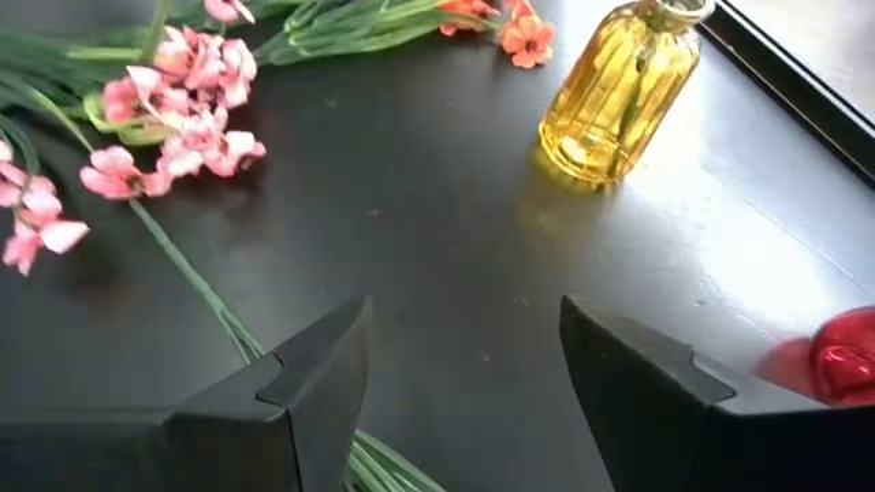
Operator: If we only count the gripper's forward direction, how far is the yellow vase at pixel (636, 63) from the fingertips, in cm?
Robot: approximately 13.4 cm
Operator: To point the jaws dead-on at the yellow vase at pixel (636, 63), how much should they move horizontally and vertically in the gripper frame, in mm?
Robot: right 87 mm, up 62 mm
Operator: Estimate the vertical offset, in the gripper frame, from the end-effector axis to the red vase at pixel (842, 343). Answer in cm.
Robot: down 7.2 cm
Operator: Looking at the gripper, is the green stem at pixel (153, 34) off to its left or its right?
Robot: left
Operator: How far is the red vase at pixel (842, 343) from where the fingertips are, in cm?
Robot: approximately 23.3 cm
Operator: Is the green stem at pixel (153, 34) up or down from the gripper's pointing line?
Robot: up
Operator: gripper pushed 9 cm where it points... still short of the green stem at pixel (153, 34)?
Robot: yes
